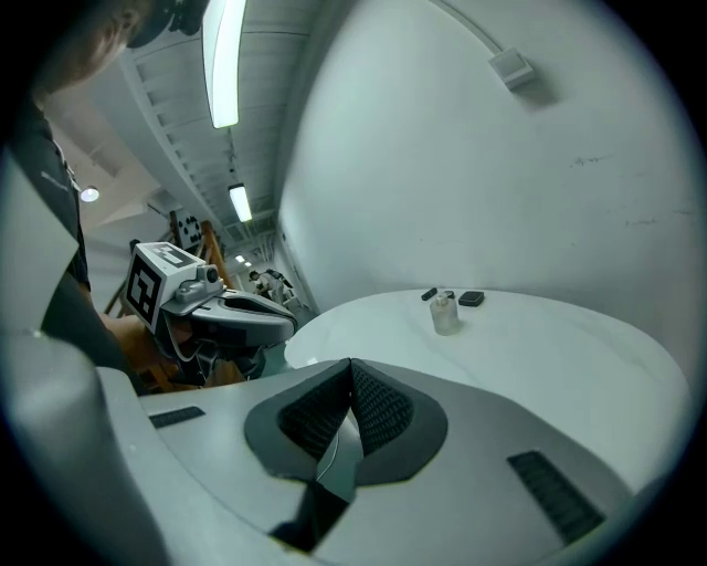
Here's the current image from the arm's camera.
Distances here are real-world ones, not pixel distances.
Query: What's the spatial distance between the point at (322, 303) and the point at (204, 233)?
Result: Approximately 86.4 in
Query: What depth would a depth sensor at the camera report for the small container at pixel (445, 312)?
Result: Approximately 14.9 in
Query: From the camera's point of view, which is nearer: the point at (322, 303) or the point at (265, 324)?
Result: The point at (265, 324)
Query: I'd like the distance from the camera to the point at (373, 181).
Result: Approximately 29.0 in
Query: The point at (204, 233) vs the point at (453, 260): how much deeper into the scene is the first?
Result: Approximately 58.0 in
Query: What's the z-distance of the point at (366, 320) from the camera?
Result: Approximately 26.3 in
Query: Depth reading at the point at (292, 206)?
Result: Approximately 78.3 in
Query: Please determine how far apart the point at (453, 260) and the small container at pixel (445, 312) are.
Result: Approximately 11.3 in
